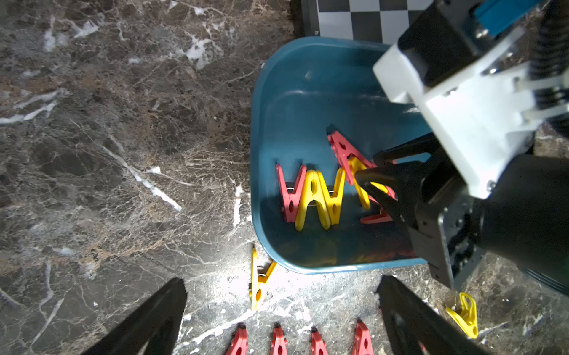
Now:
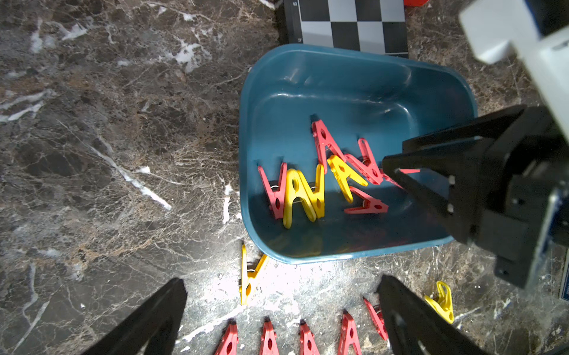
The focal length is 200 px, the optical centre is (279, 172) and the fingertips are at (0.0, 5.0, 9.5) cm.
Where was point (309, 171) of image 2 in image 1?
[329, 173]
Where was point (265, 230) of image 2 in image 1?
[276, 233]
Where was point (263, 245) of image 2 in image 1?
[272, 251]
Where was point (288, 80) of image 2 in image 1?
[303, 76]
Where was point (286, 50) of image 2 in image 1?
[302, 43]
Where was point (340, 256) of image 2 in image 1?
[356, 266]
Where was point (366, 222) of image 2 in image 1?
[383, 231]
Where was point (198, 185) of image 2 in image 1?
[208, 186]
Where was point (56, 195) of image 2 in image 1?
[69, 194]
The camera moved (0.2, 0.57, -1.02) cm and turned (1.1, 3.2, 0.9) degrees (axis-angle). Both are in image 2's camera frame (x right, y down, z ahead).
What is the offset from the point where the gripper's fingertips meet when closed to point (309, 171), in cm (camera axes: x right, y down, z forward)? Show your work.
In image 1: (329, 173)
Lens distortion: small
Corrected for the turn = (329, 173) rotated by (-1.1, -3.2, -0.9) degrees = (317, 176)
Parallax in x = 317 - 309 = 8 px, too small to triangulate
Depth ≈ 22.9 cm
Right of the camera = (x - centre x) · depth / focal length = (309 - 279) · 22.9 / 200 = 3.4 cm
Down from the camera = (y - centre y) · depth / focal length = (171 - 172) · 22.9 / 200 = -0.1 cm
From the fingertips = (right, down, depth) - fingertips = (3.4, -0.1, 22.9) - (0.0, 5.0, 9.5) = (3.4, -5.1, 13.4) cm
Is that point where the fingertips would close? no
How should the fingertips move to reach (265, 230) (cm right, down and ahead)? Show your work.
In image 1: (276, 233)
Lens distortion: small
Corrected for the turn = (276, 233) rotated by (-1.1, -3.2, -0.9) degrees = (266, 237)
Parallax in y = 237 - 230 = 7 px, too small to triangulate
Depth ≈ 19.2 cm
Right of the camera ≈ -1.3 cm
Down from the camera ≈ 5.2 cm
From the fingertips = (right, down, depth) - fingertips = (-1.3, 5.2, 19.2) - (0.0, 5.0, 9.5) = (-1.3, 0.2, 9.7) cm
Is that point where the fingertips would close? no
